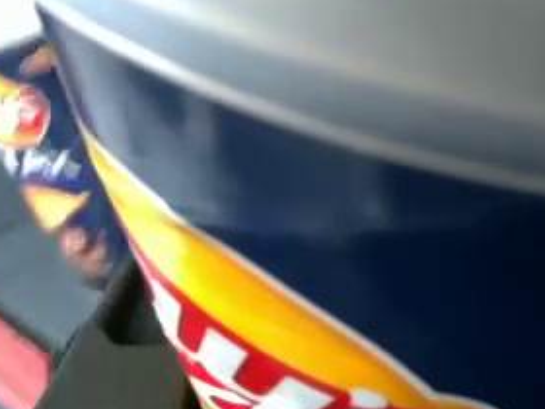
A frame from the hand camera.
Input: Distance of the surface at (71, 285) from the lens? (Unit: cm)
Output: 39.6 centimetres
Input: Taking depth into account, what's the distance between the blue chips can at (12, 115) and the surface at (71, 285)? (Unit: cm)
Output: 15.3 centimetres
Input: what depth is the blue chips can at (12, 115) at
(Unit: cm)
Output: 26.9 centimetres
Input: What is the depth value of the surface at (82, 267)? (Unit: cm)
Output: 36.9 centimetres
